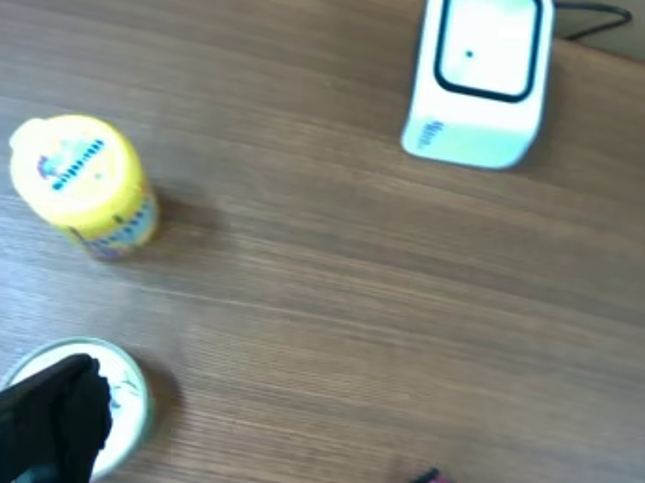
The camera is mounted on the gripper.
Q: How wide does the can at 77,169 measure? No need to be exact.
A: 2 inches
Q: The can at 77,169 is how far from the camera? No need to be exact.
A: 12 inches
